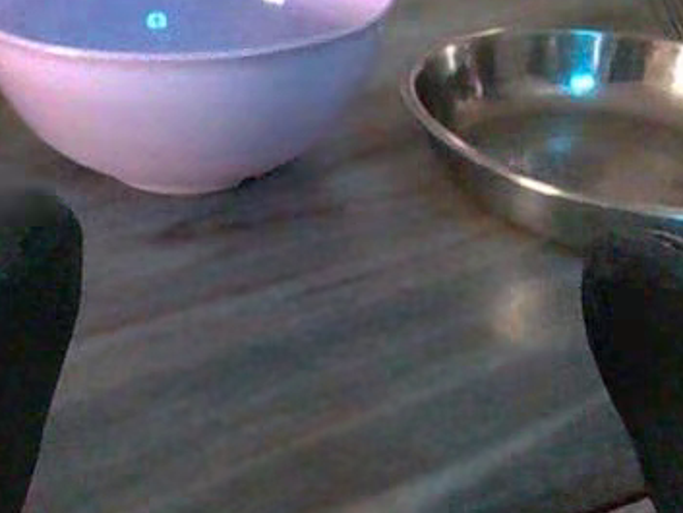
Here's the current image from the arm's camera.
1. Is the spot at pixel (488, 469) further away from the camera than the spot at pixel (475, 331)? (yes/no)
No.
2. How far off is the spot at pixel (488, 469) from the spot at pixel (519, 37) (centimeters)? Just the number.
20.1
3. How much distance separates the camera from the spot at pixel (647, 62) (centimeters)? Just the number.
31.9
4. Tell me the distance between the spot at pixel (647, 62) and the spot at pixel (591, 211). Answer in centimeters. Just the number.
13.4
5. Estimate the camera's range to the spot at pixel (484, 215). Answer in centimeters. Just the number.
25.7
6. Looking at this photo, what's the depth of the spot at pixel (538, 60) (centimeters)? Just the number.
32.1
7. Tell which is farther away: the spot at pixel (591, 211) or the spot at pixel (519, 37).
spot at pixel (519, 37)
